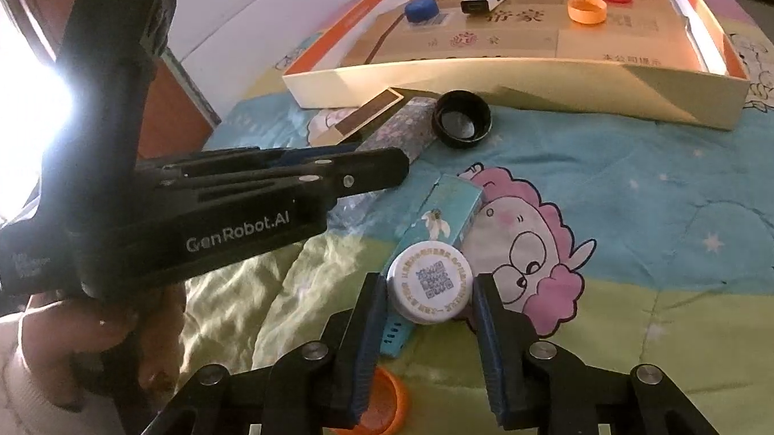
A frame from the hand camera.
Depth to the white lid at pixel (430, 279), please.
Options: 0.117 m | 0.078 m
0.117 m

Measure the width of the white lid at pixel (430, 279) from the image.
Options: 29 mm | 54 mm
29 mm

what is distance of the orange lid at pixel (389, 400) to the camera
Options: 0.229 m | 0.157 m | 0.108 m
0.108 m

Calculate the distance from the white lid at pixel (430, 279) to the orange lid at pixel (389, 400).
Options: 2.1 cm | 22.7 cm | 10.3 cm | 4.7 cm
4.7 cm

